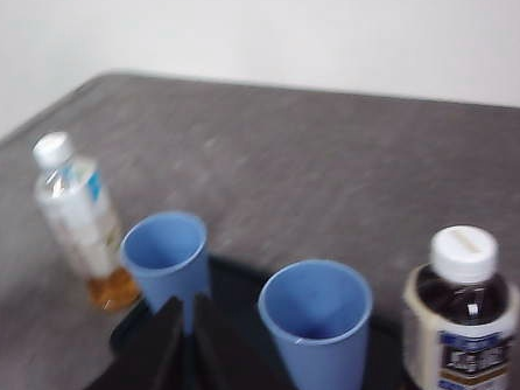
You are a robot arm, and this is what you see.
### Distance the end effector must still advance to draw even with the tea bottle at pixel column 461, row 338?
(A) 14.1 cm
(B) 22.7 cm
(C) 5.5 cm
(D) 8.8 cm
A

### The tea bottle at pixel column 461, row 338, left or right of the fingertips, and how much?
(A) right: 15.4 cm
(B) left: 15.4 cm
A

